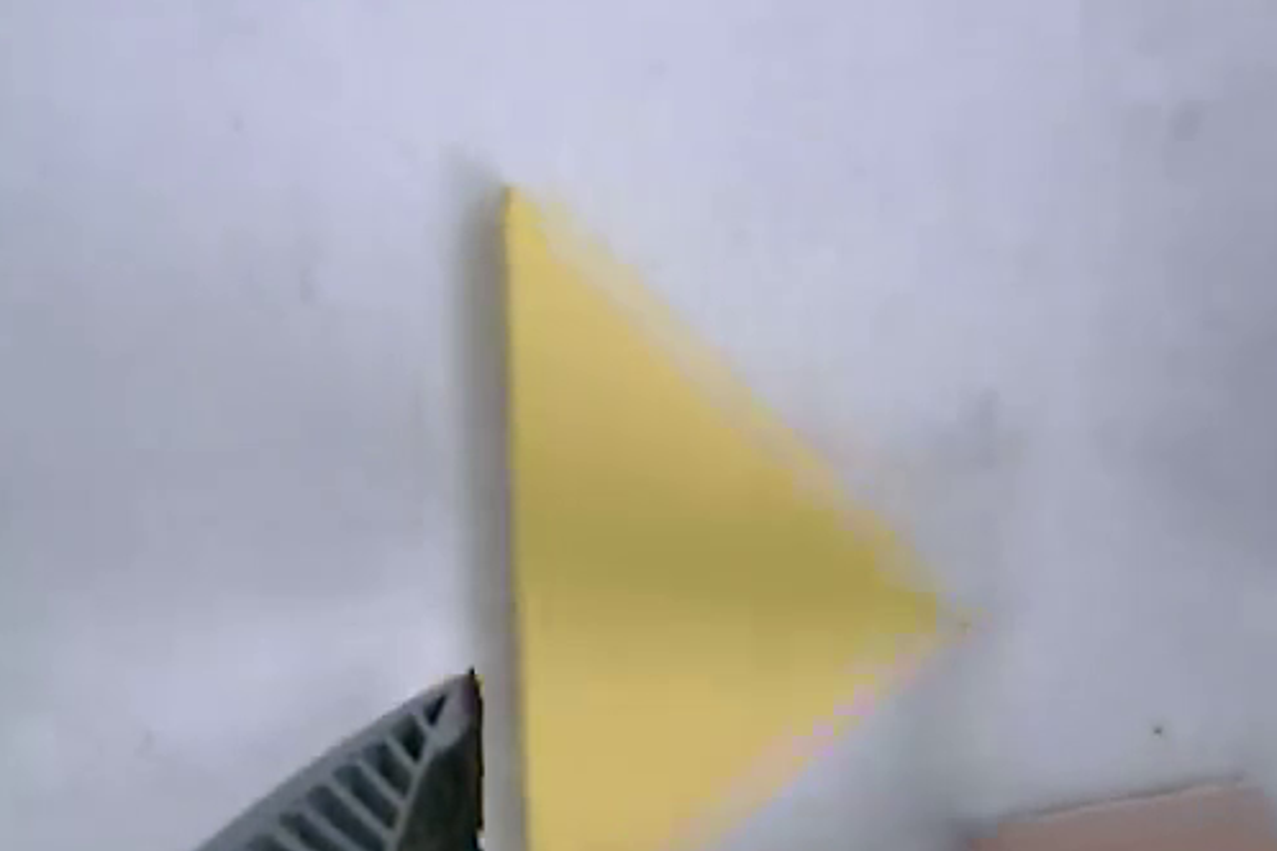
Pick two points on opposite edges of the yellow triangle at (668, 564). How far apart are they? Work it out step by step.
Physical size ≈ 4.5 cm
Opposite edges: (511, 573), (911, 551)
Size in the image = √((911 − 511)² + (573 − 551)²) = 401 px
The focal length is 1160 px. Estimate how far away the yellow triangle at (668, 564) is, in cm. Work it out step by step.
Distance = focal length × physical size / size in the image = 1160 × 4.5 / 401 = 13.0 cm
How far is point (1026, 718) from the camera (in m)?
0.141
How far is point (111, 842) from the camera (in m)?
0.149
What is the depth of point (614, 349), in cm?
12.3
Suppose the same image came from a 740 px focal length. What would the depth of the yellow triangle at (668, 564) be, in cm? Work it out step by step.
Distance = focal length × physical size / size in the image = 740 × 4.5 / 401 = 8.3 cm
